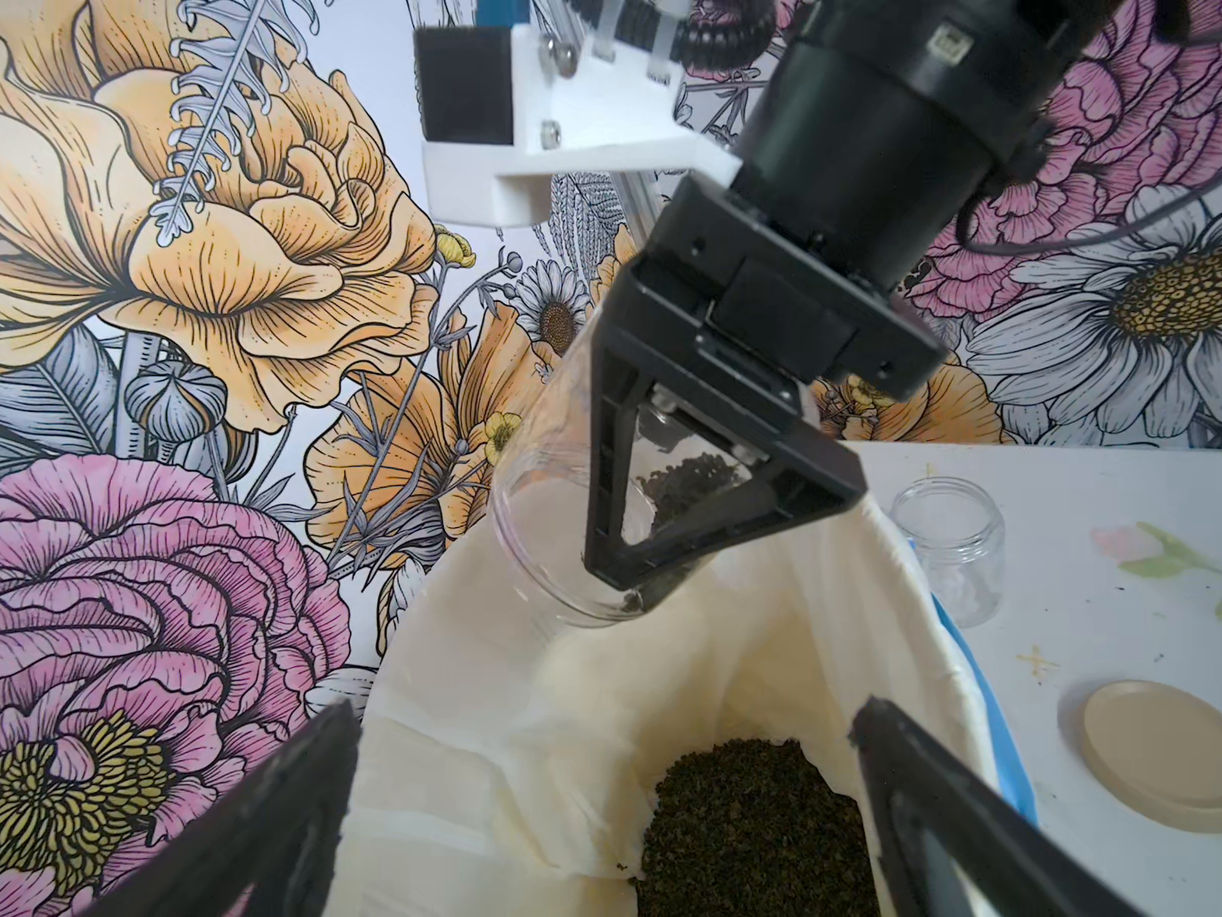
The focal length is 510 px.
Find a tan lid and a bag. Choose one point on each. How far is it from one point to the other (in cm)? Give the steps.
Tan lid: pixel (1166, 753), depth ≈ 33.2 cm
Bag: pixel (530, 720), depth ≈ 30.2 cm
Gap across the image ≈ 40.8 cm
Depth gap = 33.2 - 30.2 = 3.0 cm
Distance = sqrt(gap across the image^2 + depth gap^2) = sqrt(40.8^2 + 3.0^2) = 40.9 cm
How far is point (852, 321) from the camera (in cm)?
10.3
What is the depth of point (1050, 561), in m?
0.469
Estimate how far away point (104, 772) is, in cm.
30.8
